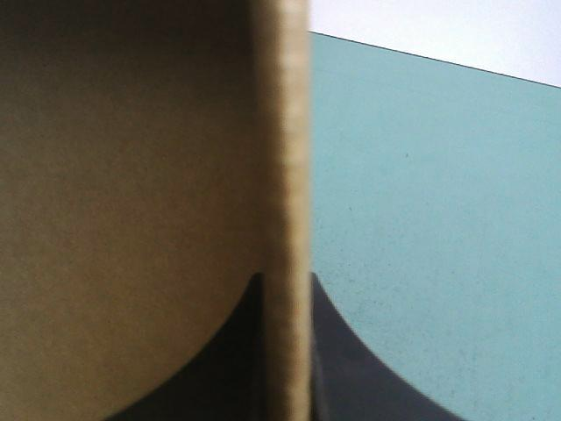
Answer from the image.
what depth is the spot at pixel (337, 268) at 392 mm
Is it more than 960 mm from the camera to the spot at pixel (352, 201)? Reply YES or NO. NO
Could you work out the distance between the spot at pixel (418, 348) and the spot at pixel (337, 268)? 93 mm
